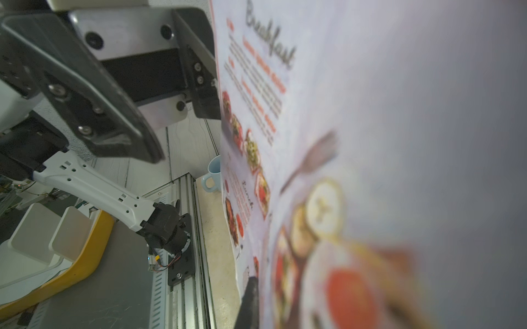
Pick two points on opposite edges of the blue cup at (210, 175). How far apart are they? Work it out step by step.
Physical size ≈ 9.5 cm
Opposite edges: (210, 161), (211, 192)
Size in the image = √((211 - 210)² + (192 - 161)²) = 31 px
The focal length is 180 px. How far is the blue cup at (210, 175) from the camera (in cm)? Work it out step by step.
Depth = focal length · physical size / size in the image = 180 · 9.5 / 31 = 55.2 cm
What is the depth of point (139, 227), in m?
0.397
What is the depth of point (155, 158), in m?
0.078
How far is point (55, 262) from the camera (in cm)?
51.5
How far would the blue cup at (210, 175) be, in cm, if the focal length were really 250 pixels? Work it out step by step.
Depth = focal length · physical size / size in the image = 250 · 9.5 / 31 = 76.6 cm
